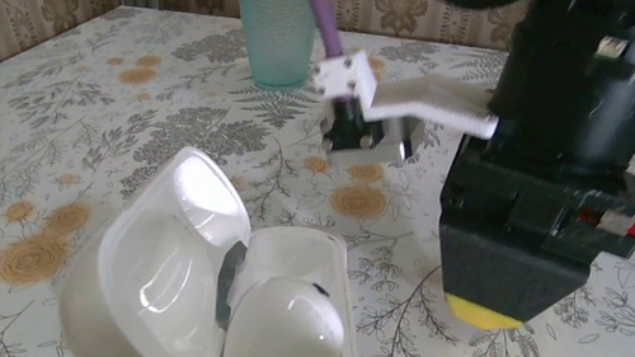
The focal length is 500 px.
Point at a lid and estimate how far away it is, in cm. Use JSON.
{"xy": [144, 297], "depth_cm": 5.9}
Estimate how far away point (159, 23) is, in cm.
66.6
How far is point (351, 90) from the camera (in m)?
0.208
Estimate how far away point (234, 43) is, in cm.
59.8
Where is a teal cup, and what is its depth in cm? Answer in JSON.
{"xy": [273, 1], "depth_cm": 43.1}
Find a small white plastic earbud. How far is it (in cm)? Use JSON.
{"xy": [285, 333], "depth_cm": 6.1}
